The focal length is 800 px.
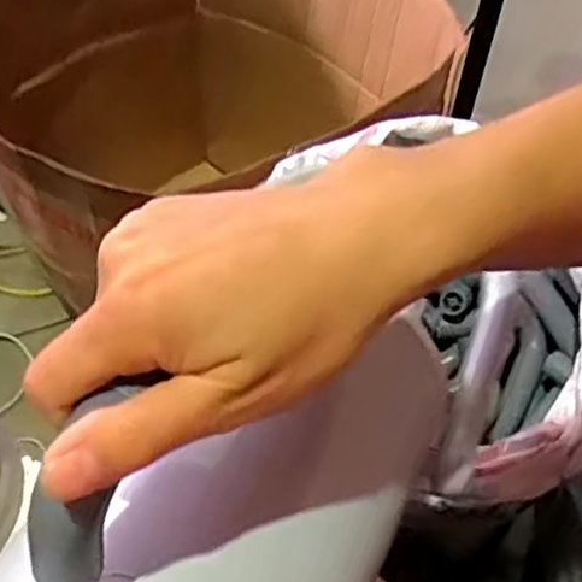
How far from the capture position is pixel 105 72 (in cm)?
156.6

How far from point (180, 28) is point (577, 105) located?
1.30m

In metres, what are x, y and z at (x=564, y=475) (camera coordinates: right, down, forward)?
(0.225, 0.156, 0.677)

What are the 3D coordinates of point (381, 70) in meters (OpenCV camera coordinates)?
(0.143, -0.359, 1.429)

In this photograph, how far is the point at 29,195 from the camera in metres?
0.99

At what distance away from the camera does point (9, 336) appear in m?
1.46

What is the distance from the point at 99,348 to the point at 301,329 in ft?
0.20

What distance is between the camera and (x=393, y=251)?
10.21 inches

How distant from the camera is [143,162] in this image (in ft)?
5.70

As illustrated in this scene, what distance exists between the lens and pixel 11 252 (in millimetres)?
1583

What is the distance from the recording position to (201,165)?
5.807 feet

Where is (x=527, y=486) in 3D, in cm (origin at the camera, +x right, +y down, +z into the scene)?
(19.1, 16.2, 65.9)

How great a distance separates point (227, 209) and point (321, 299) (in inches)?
1.71

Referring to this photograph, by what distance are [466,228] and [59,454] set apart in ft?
0.48

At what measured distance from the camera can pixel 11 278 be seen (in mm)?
1542

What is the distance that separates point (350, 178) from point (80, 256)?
808 millimetres

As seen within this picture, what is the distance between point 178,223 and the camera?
0.26m
